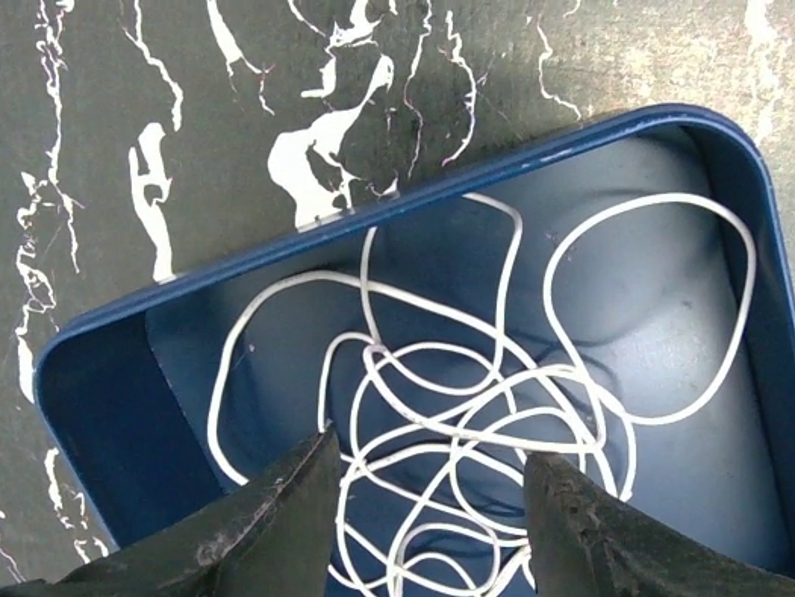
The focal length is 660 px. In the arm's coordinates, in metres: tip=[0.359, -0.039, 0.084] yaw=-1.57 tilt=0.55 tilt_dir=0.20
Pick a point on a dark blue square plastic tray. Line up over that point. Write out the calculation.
Dark blue square plastic tray: at (730, 484)
Going straight down, the gripper lands at: (452, 359)
Offset right in the picture: about 0.091 m
Offset up in the picture: about -0.039 m
Picture right, in the arm's axes = (cos(yaw), sin(yaw)) = (cos(-1.57), sin(-1.57)) = (0.001, -1.000)
Picture up, in the arm's axes = (-sin(yaw), cos(yaw)) = (1.000, 0.001)
Move = offset right * picture right + offset up * picture up = 0.091 * (0.001, -1.000) + (-0.039) * (1.000, 0.001) = (-0.039, -0.091) m
Goal = tip + move = (0.359, -0.039) + (-0.039, -0.091) = (0.320, -0.130) m
Distance to move = sqrt((-0.039)^2 + (-0.091)^2) = 0.099 m
Lined up already (within 0.02 m)? 0.099 >= 0.02, so no
